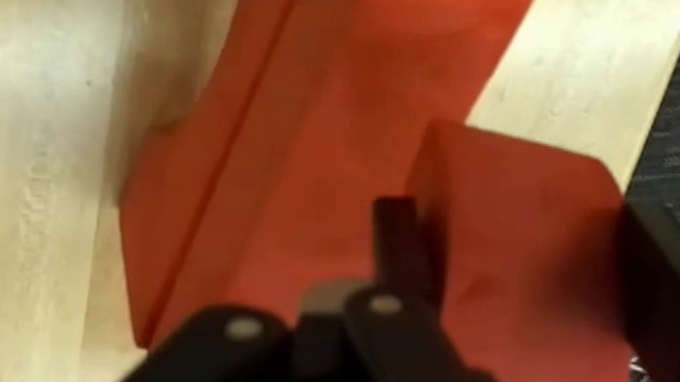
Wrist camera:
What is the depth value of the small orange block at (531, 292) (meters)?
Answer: Roughly 0.156m
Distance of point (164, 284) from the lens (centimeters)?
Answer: Roughly 25.0cm
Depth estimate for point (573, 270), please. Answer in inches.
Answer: Roughly 6.3in
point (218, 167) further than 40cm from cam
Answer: No
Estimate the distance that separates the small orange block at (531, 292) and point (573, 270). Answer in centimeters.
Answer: Roughly 0.9cm
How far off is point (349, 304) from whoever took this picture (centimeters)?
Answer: Roughly 12.7cm
